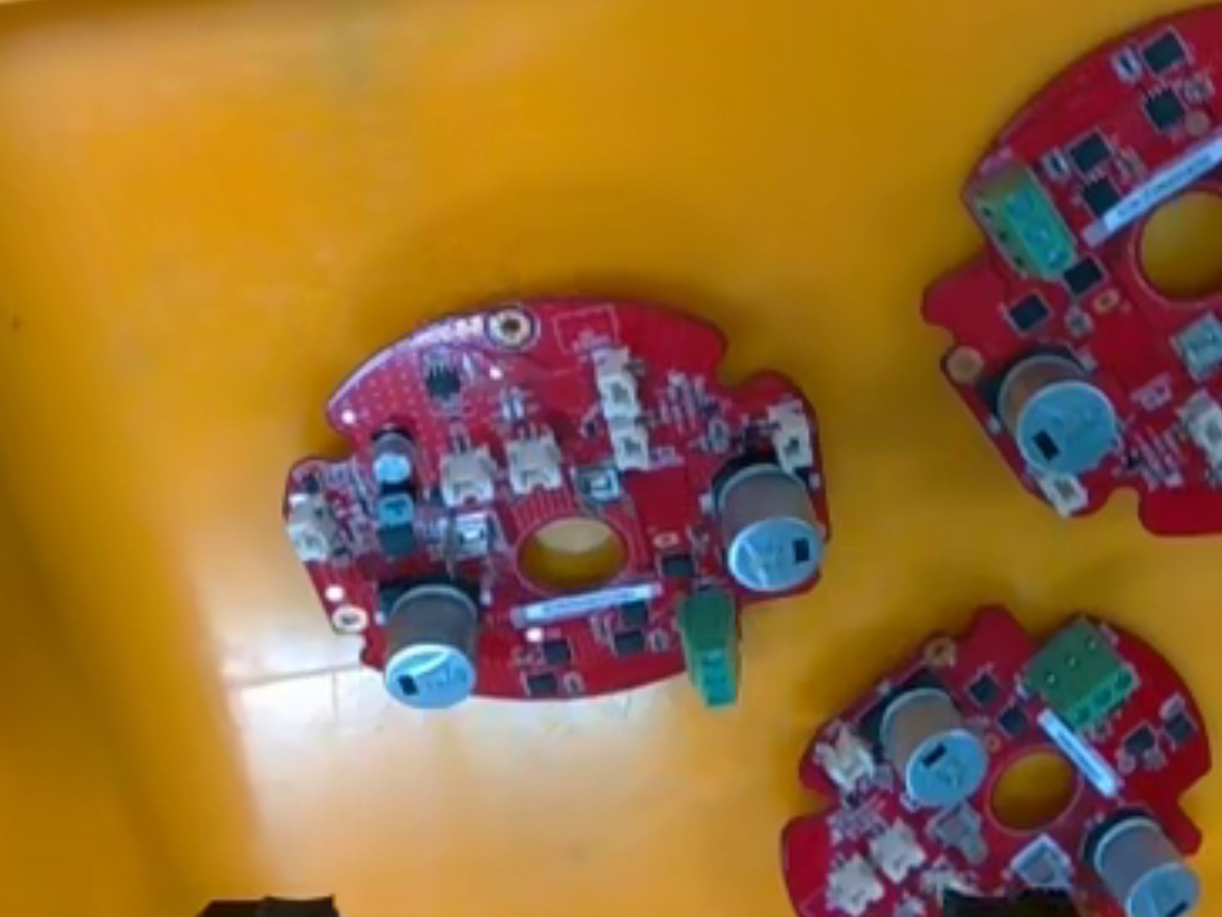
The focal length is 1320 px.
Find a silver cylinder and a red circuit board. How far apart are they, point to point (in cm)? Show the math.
Silver cylinder: pixel (428, 639), depth ≈ 22.2 cm
Red circuit board: pixel (1119, 132), depth ≈ 21.3 cm
Gap in the image plane ≈ 14.1 cm
Depth gap = 22.2 − 21.3 = 0.9 cm
Total distance = √(gap in the image plane² + depth gap²) = √(14.1² + 0.9²) = 14.1 cm
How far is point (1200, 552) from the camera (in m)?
0.252
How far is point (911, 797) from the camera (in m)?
0.257
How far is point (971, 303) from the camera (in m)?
0.222
